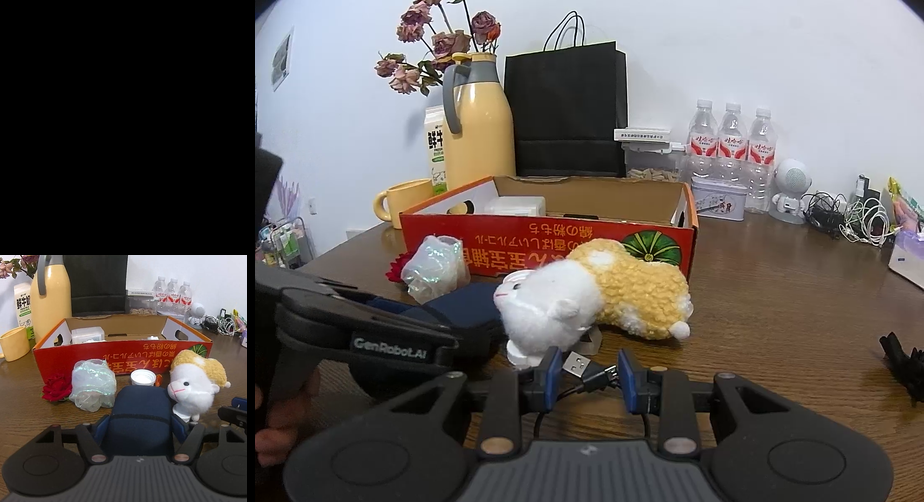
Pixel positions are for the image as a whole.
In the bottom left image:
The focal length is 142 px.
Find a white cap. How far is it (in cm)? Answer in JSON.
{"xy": [143, 378], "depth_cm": 22.4}
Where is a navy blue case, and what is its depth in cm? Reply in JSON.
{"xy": [141, 404], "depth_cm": 15.1}
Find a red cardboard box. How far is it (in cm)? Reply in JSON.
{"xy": [65, 361], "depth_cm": 19.7}
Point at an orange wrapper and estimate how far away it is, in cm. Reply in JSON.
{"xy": [159, 380], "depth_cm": 23.8}
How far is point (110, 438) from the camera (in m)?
0.120
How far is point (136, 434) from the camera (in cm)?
12.2
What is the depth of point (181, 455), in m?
0.062
